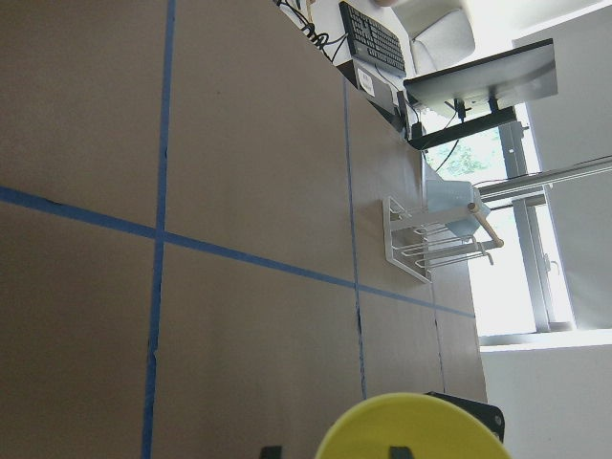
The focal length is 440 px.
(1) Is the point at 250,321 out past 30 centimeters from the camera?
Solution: yes
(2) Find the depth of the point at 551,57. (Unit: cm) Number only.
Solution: 98.9
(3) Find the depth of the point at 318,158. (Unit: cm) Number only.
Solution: 69.7
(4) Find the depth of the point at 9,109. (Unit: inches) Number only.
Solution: 12.3
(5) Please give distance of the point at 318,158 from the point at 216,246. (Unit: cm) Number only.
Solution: 28.8
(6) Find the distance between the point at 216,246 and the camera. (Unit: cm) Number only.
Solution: 46.7
